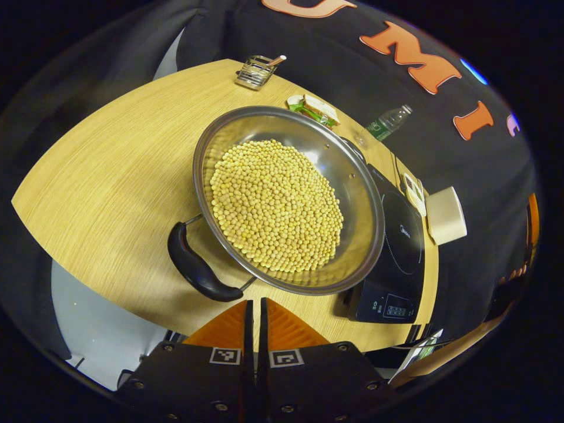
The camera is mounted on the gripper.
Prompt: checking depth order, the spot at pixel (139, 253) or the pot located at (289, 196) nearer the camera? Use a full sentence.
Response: Between the spot at pixel (139, 253) and the pot located at (289, 196), the one more in the foreground is the spot at pixel (139, 253).

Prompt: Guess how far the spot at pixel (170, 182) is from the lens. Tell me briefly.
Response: The spot at pixel (170, 182) sits 190 millimeters from the camera.

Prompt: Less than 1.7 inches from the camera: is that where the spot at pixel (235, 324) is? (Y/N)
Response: N

